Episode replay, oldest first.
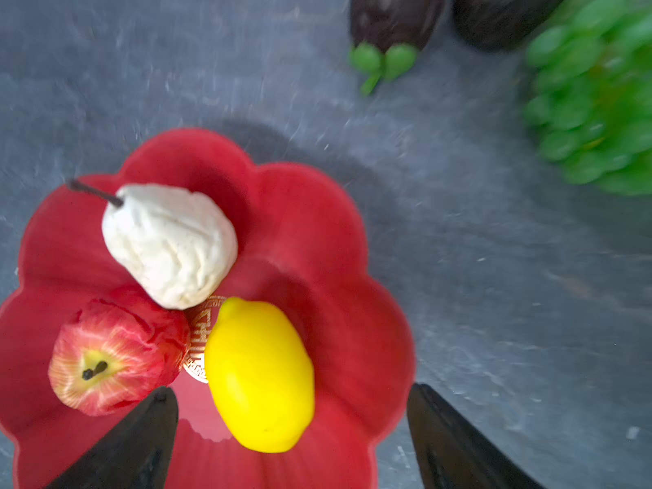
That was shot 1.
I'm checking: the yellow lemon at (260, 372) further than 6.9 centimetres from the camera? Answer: Yes
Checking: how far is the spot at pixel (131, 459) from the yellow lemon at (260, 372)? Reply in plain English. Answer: Just about 8.1 centimetres.
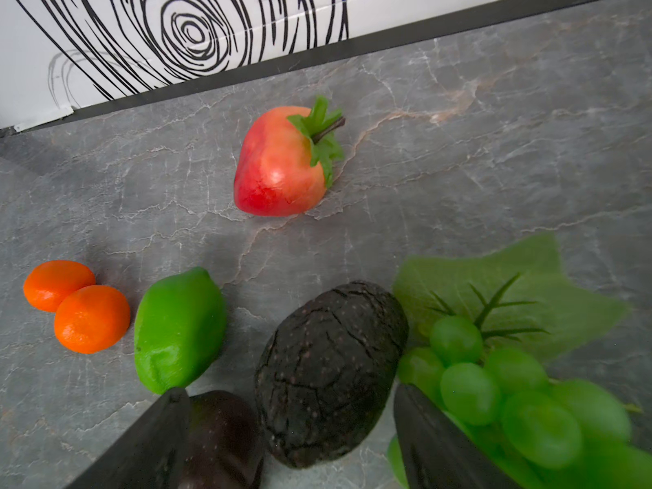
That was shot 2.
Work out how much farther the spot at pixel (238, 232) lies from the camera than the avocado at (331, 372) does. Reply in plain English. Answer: 9.1 centimetres farther.
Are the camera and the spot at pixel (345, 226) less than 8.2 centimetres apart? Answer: No
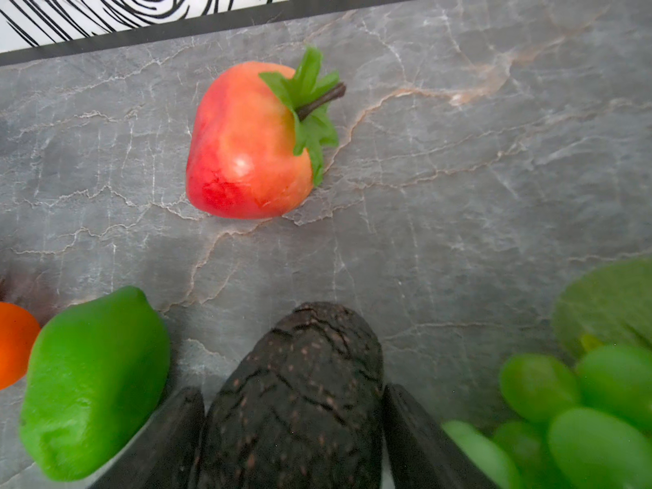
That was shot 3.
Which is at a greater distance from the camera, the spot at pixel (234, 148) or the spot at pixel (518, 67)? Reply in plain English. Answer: It would be the spot at pixel (518, 67).
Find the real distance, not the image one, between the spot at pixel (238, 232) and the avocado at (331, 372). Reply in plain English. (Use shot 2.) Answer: That's roughly 12.4 centimetres.
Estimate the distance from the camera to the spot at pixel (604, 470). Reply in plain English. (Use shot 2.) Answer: Roughly 8.3 centimetres.
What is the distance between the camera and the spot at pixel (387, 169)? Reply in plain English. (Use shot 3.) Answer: That's 13.6 centimetres.
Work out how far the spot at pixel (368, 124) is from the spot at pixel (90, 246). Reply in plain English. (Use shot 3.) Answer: Looks like 17.4 centimetres.
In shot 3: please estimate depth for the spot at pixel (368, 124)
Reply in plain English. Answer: It's roughly 14.3 centimetres from the lens.
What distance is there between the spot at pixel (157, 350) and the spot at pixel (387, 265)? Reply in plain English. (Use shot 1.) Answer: Roughly 15.9 centimetres in a straight line.
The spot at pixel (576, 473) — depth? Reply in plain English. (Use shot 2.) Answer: About 8.5 centimetres from the camera.
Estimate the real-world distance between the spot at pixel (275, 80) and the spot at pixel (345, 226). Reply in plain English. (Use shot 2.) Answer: About 14.1 centimetres, straight-line.
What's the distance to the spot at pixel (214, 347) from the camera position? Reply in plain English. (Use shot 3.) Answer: I'd say 12.6 centimetres.
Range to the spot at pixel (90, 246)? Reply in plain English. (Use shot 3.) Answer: Its depth is about 14.9 centimetres.
